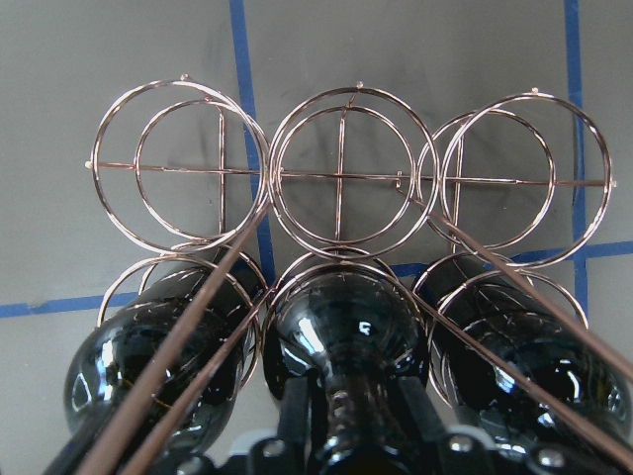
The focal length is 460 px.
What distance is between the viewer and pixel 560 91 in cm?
33.0

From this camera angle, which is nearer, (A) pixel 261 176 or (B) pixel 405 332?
(B) pixel 405 332

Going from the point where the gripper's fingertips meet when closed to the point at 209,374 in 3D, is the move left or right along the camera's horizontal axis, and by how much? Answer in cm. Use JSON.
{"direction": "left", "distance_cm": 5.6}

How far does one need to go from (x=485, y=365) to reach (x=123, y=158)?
28.2 centimetres

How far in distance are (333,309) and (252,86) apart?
0.201 meters

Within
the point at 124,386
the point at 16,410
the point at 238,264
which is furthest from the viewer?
the point at 16,410

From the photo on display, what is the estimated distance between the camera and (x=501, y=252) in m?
0.347

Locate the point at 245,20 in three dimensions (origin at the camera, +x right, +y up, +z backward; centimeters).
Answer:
(-5.4, 15.2, -32.4)

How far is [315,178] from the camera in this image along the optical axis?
33.9 centimetres

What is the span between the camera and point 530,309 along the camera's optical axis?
21.4 cm

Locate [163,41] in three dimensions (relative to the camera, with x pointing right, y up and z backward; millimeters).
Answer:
(-113, 138, -326)

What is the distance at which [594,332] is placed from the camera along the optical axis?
0.357 metres

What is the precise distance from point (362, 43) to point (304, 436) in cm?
28.0

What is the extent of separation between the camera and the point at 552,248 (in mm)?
347

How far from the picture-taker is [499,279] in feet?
0.870

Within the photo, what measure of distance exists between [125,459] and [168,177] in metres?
0.230

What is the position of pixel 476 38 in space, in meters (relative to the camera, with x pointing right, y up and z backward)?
(0.110, 0.140, -0.325)

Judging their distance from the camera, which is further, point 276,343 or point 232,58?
point 232,58

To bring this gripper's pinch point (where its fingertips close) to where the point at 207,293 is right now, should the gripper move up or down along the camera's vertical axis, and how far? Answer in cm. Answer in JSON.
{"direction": "up", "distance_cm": 3.2}

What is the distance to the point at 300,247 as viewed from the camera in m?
0.347

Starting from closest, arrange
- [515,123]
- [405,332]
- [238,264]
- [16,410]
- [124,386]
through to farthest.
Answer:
[124,386] → [405,332] → [238,264] → [515,123] → [16,410]

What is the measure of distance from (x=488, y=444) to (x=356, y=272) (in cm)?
12.1

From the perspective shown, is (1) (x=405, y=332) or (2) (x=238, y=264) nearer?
(1) (x=405, y=332)

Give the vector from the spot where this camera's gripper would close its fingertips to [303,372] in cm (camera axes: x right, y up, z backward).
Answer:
(-1.8, 0.6, -2.0)

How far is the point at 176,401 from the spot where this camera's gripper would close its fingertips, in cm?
6.7

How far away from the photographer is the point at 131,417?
0.506ft

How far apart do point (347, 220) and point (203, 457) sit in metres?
0.242
